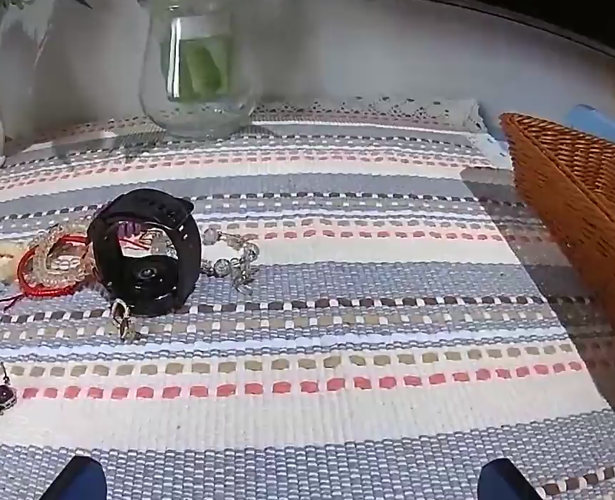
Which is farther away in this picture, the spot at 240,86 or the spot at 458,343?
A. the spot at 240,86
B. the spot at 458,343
A
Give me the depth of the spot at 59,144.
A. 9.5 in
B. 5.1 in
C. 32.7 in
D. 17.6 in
D
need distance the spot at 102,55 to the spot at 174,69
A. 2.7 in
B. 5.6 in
B
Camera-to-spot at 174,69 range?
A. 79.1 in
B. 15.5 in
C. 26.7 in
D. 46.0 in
B
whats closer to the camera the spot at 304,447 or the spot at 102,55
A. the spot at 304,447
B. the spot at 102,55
A
